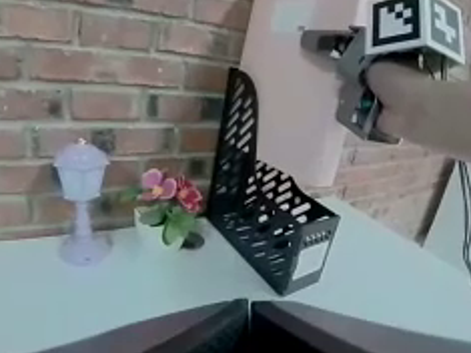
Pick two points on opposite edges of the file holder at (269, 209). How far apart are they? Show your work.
True span ≈ 31.7 cm
Opposite edges: (218, 131), (314, 284)
Apparent span = √((314 - 218)² + (284 - 131)²) = 181 px
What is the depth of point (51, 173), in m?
0.439
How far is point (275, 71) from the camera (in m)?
0.458
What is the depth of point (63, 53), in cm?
39.2
